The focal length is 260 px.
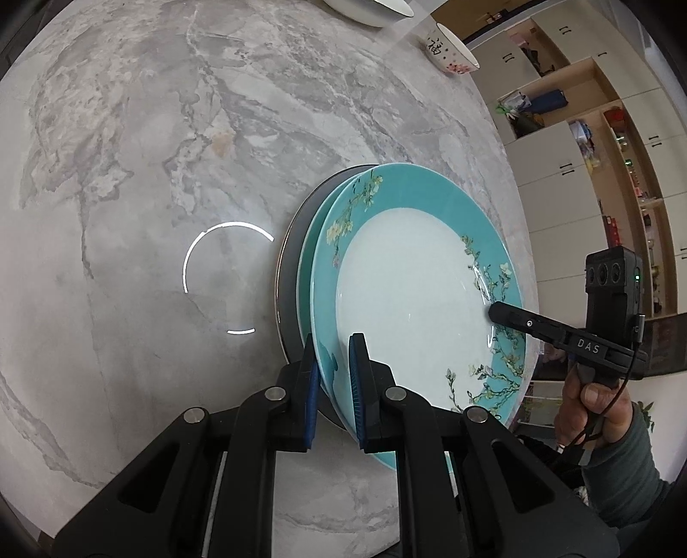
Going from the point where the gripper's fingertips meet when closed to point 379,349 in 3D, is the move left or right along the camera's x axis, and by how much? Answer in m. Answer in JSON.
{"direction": "right", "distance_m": 0.026}

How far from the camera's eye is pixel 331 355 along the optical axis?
115 mm

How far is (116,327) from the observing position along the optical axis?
100mm

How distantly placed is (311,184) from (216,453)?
6.40 inches

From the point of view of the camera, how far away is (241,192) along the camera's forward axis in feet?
0.48

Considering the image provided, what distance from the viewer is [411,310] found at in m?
0.17

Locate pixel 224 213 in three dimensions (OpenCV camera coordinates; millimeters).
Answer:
(-63, -35, 140)

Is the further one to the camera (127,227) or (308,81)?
(308,81)

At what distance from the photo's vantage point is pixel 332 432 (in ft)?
0.50

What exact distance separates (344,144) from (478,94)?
19.44 inches

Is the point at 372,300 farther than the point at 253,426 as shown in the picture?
Yes

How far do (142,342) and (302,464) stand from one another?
12.1cm

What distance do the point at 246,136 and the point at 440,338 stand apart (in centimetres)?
19.3

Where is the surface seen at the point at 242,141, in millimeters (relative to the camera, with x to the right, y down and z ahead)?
(-60, -88, 151)

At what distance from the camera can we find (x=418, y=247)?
0.18 m

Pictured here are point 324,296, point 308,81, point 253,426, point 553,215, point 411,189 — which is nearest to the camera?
point 253,426

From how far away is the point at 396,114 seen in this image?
23.8 centimetres

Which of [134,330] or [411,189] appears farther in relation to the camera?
[411,189]

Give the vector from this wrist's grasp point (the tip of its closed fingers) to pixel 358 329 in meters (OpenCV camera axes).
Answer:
(0.013, -0.005, 0.011)

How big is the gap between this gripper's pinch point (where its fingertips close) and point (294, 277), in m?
0.04

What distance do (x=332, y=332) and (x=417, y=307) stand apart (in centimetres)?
7.2

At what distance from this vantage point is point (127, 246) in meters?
0.11

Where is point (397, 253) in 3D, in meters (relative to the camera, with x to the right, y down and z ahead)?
(0.039, -0.014, 0.164)

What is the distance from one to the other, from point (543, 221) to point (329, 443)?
254.2 centimetres

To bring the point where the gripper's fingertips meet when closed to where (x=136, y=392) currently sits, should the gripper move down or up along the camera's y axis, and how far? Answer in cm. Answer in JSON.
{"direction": "down", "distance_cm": 2.7}

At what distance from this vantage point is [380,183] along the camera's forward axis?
146 mm

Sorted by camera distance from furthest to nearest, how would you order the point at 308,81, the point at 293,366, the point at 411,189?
the point at 308,81, the point at 411,189, the point at 293,366
